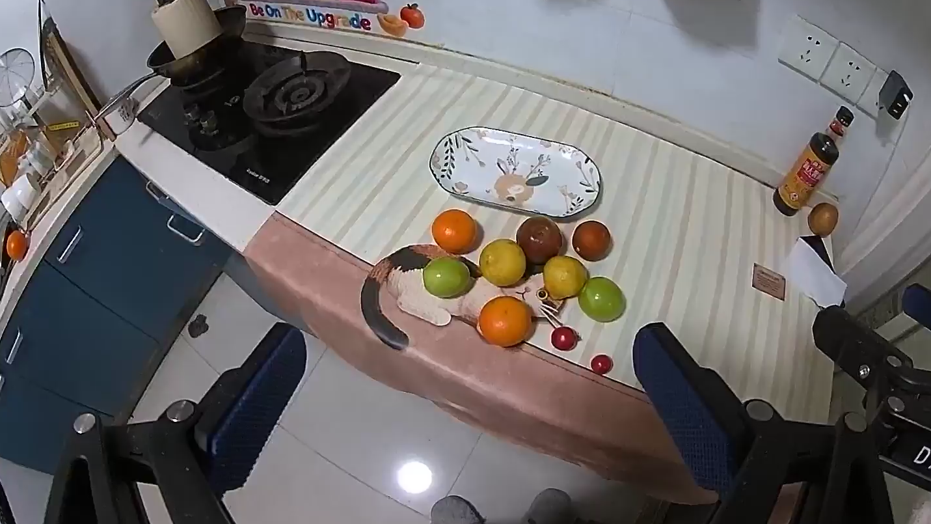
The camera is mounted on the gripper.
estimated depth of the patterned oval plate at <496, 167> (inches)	26.2
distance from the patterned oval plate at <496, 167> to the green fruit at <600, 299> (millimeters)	289
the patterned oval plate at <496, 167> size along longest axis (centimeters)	28.2
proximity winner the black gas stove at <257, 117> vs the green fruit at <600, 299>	green fruit
